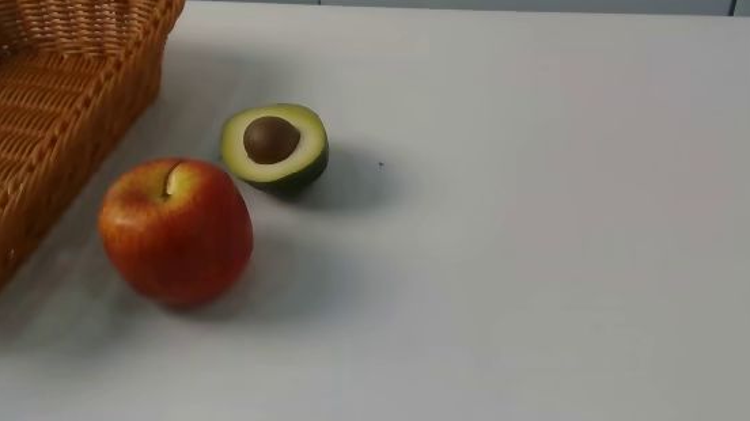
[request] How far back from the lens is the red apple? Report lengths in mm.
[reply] 427 mm
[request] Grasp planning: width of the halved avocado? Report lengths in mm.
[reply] 69 mm
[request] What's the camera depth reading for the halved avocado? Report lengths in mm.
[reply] 498 mm
